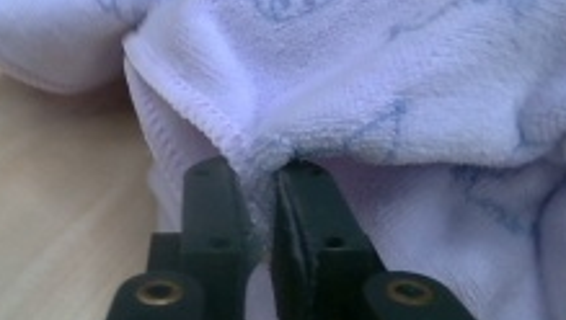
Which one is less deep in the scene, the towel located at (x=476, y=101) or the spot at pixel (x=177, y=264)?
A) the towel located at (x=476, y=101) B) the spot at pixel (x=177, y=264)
B) the spot at pixel (x=177, y=264)
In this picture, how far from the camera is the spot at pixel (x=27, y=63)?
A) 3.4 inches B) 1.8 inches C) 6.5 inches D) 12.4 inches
C) 6.5 inches
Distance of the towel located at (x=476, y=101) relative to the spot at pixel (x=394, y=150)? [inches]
0.6 inches
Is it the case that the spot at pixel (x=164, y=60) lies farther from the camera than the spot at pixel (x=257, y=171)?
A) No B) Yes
B) Yes
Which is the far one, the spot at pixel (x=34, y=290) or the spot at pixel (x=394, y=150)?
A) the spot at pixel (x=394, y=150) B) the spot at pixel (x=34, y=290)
B) the spot at pixel (x=34, y=290)
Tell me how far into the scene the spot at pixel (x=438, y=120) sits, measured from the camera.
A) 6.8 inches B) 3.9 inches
B) 3.9 inches
